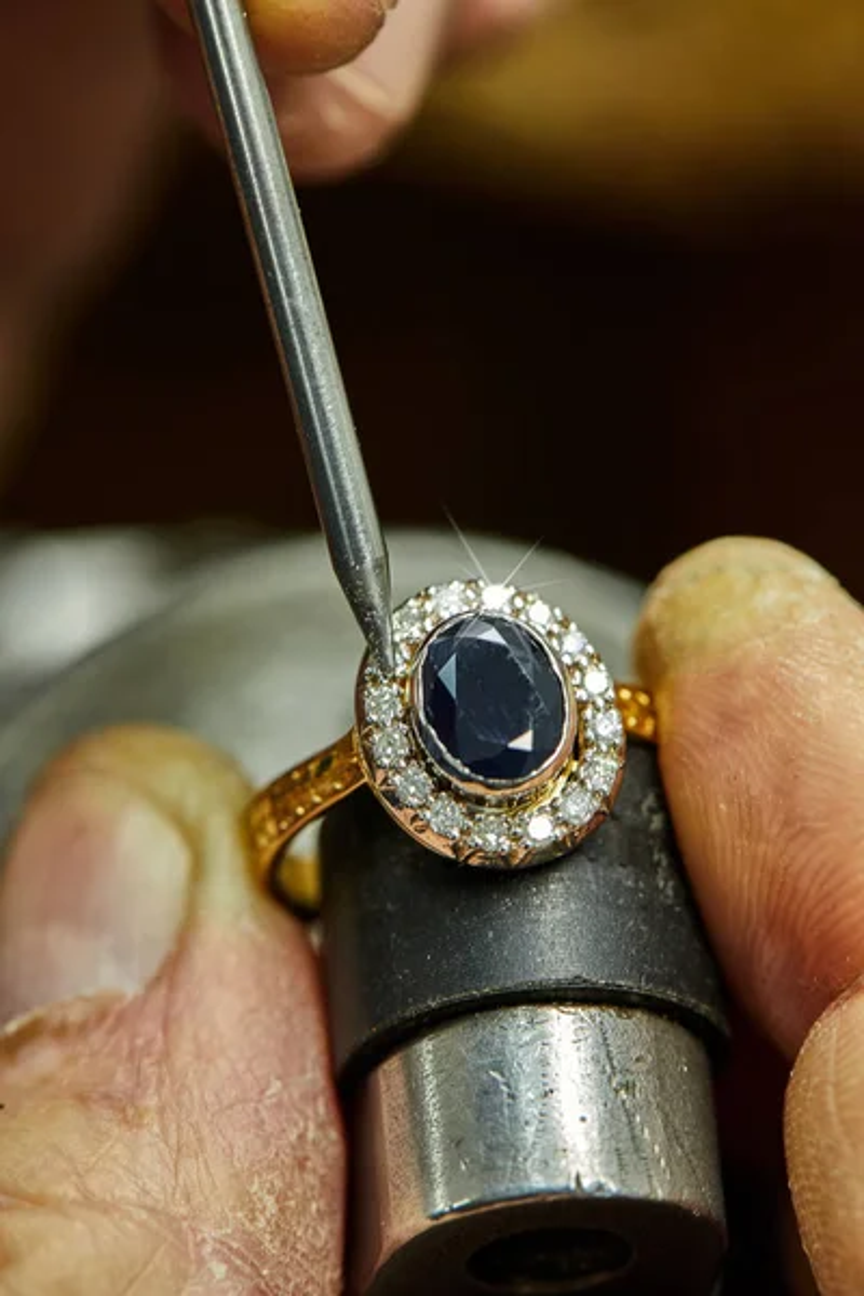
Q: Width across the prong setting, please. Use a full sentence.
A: The width of the prong setting is 1.3 cm.
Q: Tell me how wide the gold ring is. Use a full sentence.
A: Measured across, the gold ring comes to 1.9 cm.
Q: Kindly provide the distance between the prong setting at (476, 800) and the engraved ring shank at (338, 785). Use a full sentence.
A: The straight-line distance between the prong setting at (476, 800) and the engraved ring shank at (338, 785) is 0.7 cm.
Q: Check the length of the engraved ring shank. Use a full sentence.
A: The estimate for the length of the engraved ring shank is 2.2 cm.
